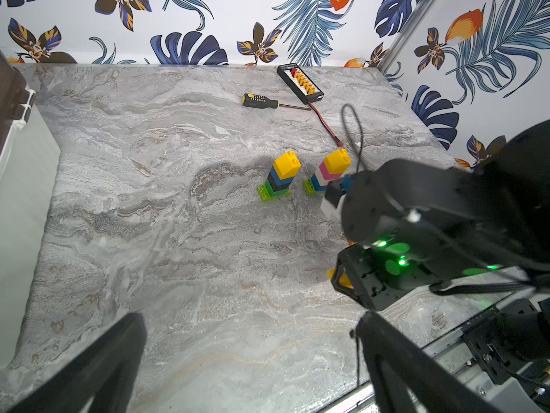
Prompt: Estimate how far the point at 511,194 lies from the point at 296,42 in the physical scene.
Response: It comes to 69.5 cm.

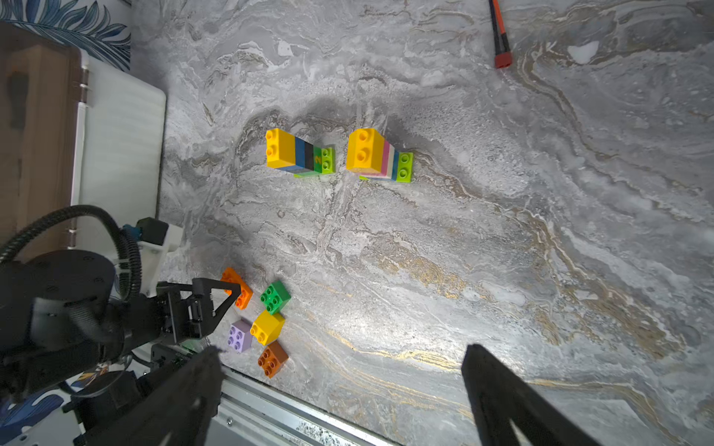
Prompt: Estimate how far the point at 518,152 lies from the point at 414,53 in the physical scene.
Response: It comes to 15.7 cm.

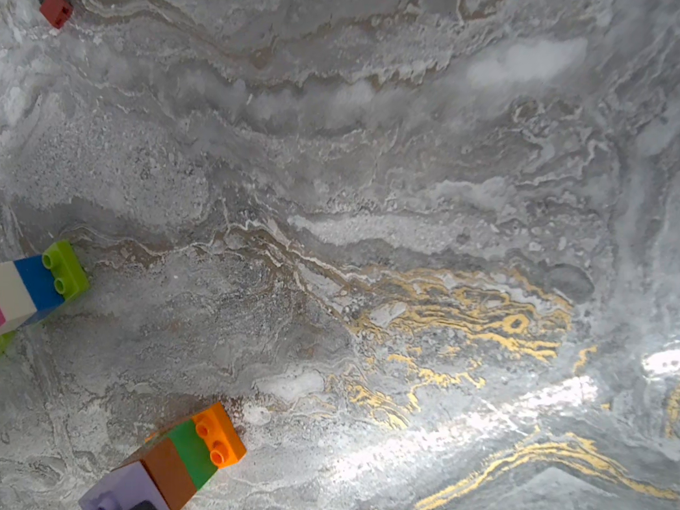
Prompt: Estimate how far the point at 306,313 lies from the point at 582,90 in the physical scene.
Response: It comes to 12.7 cm.

